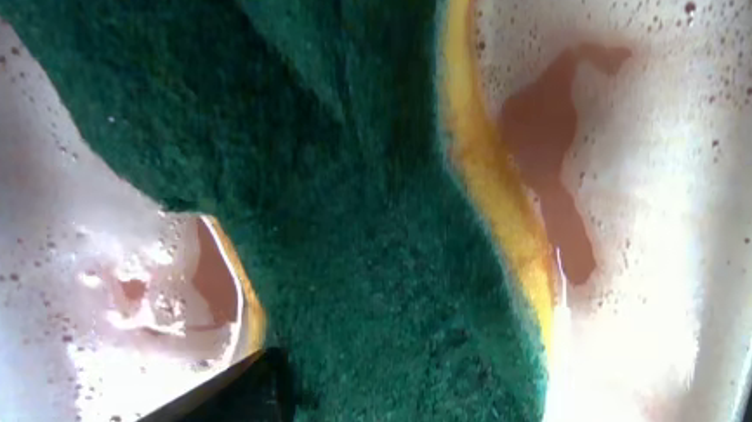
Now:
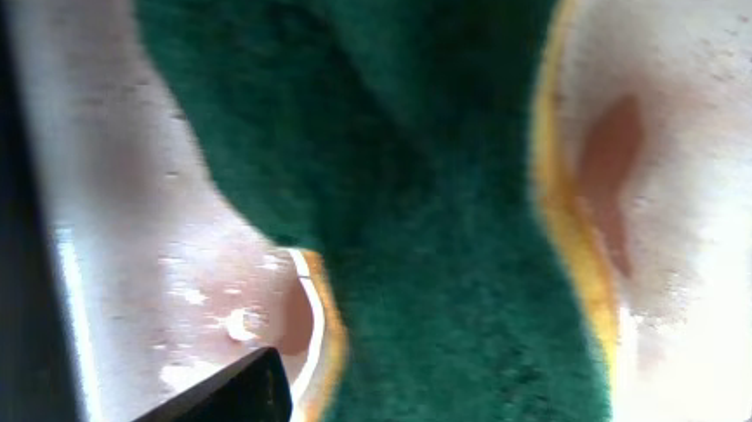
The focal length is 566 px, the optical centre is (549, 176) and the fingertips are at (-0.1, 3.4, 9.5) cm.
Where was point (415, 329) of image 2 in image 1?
[331, 294]
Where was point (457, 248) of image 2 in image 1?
[371, 206]
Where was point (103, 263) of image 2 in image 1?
out of view
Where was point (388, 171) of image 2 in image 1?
[287, 124]
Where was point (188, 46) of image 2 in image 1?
out of view
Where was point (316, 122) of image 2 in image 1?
[198, 71]
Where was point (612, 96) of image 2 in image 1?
[548, 51]
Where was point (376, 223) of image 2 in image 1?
[278, 181]
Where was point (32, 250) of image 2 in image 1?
out of view
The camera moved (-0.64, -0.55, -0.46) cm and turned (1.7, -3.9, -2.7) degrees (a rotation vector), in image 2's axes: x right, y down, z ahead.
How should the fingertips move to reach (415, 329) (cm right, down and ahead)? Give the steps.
In image 1: (331, 294)
Lens distortion: small
With the camera's turn undone = (331, 294) rotated by (-1.7, 3.9, 2.7) degrees = (367, 299)
Parallax in x = 367 - 415 = -48 px
Pixels from centre = 367 - 549 = -182 px
Depth = (focal length * move right - pixels from centre * move ahead) / parallax = (566 * (-0.64) - (-182) * (-0.46)) / (-48) = (-362.24 - 83.72) / (-48) = -445.96 / (-48) = 9.3 cm
Right of the camera = (x - centre x) * depth / focal length = (415 - 549) * 9.3 / 566 = -2.2 cm
Down from the camera = (y - centre y) * depth / focal length = (329 - 176) * 9.3 / 566 = 2.5 cm
Offset = (right, down, depth) - fingertips = (-2.2, 2.5, 9.3) - (-0.1, 3.4, 9.5) = (-2.1, -0.9, -0.2) cm
Between the fingers? maybe
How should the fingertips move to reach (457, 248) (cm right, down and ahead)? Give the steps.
In image 1: (371, 206)
Lens distortion: small
With the camera's turn undone = (371, 206) rotated by (-1.7, 3.9, 2.7) degrees = (411, 215)
Parallax in x = 411 - 457 = -46 px
Pixels from centre = 411 - 549 = -138 px
Depth = (focal length * move right - pixels from centre * move ahead) / parallax = (566 * (-0.64) - (-138) * (-0.46)) / (-46) = (-362.24 - 63.48) / (-46) = -425.72 / (-46) = 9.3 cm
Right of the camera = (x - centre x) * depth / focal length = (457 - 549) * 9.3 / 566 = -1.5 cm
Down from the camera = (y - centre y) * depth / focal length = (248 - 176) * 9.3 / 566 = 1.2 cm
Offset = (right, down, depth) - fingertips = (-1.5, 1.2, 9.3) - (-0.1, 3.4, 9.5) = (-1.4, -2.2, -0.2) cm
Between the fingers? no
